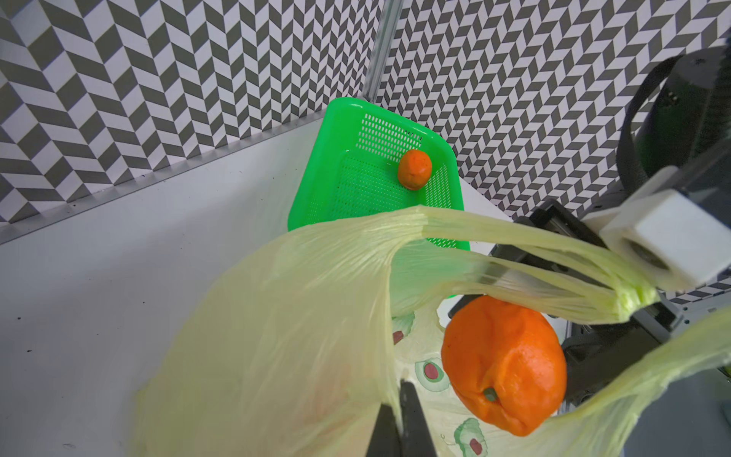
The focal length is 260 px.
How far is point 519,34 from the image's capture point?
50.2cm

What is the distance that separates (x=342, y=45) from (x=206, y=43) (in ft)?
0.929

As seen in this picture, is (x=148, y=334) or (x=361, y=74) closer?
(x=148, y=334)

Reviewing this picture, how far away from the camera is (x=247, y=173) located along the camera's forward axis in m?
0.452

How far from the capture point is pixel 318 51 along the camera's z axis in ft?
1.624

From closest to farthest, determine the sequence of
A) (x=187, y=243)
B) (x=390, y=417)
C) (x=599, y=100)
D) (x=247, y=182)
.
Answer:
(x=390, y=417)
(x=187, y=243)
(x=247, y=182)
(x=599, y=100)

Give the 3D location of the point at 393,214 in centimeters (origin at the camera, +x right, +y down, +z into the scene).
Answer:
(0.5, -1.7, 15.6)

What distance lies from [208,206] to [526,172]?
67.9 cm

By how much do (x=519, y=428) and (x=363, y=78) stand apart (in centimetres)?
73.6

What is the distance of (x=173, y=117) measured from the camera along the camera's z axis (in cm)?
36.3

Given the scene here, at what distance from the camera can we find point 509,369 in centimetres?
13.2

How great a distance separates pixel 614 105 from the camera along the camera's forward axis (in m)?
0.491

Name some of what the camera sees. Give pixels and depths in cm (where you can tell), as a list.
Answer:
- stretched bag handle (514, 241)
- orange (502, 368): 13.3 cm

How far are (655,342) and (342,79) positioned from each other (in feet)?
2.187

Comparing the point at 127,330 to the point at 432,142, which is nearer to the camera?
the point at 127,330

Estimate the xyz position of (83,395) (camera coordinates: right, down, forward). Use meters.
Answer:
(-0.297, 0.137, 0.250)

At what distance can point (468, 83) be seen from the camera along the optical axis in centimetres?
59.7

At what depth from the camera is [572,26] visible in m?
0.461
